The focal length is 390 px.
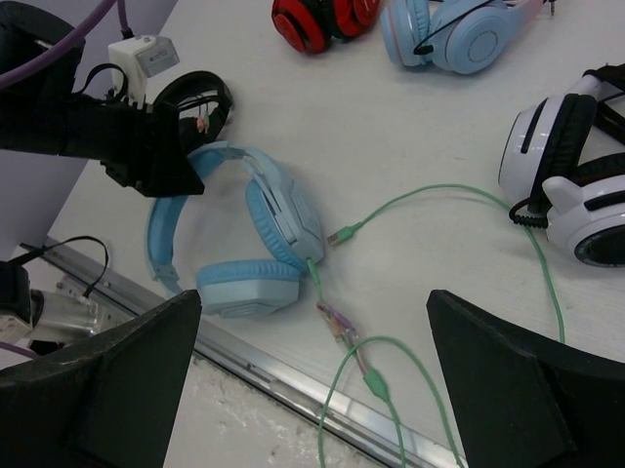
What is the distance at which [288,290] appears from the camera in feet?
1.288

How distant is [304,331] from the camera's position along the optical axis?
0.418 m

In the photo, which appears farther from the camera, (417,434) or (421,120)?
(421,120)

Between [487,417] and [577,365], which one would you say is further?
[487,417]

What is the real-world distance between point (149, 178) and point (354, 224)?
22.5 cm

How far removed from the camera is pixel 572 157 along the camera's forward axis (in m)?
0.273

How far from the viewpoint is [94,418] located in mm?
80

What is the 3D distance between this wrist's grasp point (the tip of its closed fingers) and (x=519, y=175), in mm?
232

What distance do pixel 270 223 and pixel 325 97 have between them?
0.230 metres

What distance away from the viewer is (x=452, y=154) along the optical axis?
414 millimetres

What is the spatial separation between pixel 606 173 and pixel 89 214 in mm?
740

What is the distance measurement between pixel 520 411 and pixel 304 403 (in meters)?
0.339

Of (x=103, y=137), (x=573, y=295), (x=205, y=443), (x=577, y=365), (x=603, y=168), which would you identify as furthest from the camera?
(x=205, y=443)

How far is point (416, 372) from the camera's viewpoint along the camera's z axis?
35.4 centimetres

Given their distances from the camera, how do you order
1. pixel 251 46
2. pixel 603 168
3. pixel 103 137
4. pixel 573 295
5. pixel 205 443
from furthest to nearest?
pixel 251 46 → pixel 205 443 → pixel 103 137 → pixel 573 295 → pixel 603 168

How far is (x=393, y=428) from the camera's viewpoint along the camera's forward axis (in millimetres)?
346

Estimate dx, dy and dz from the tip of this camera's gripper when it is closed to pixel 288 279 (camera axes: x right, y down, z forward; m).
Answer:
(-0.027, 0.020, 0.244)

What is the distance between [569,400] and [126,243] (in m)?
0.644

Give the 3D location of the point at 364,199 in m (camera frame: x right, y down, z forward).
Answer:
(0.054, -0.043, 0.442)

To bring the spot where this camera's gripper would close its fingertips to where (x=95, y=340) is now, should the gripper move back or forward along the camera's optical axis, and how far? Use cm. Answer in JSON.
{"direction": "back", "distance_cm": 5.3}

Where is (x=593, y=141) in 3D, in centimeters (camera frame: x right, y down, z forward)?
(25.8, -8.9, 35.6)

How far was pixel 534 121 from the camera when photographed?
0.960ft

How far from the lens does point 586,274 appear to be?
321 millimetres

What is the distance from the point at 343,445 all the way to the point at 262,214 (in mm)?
236

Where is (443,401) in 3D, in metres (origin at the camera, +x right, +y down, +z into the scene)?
(0.111, 0.145, 0.336)

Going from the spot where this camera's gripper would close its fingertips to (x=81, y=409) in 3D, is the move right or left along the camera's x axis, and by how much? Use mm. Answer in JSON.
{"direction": "left", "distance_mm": 45}

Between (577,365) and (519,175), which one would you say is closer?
(577,365)
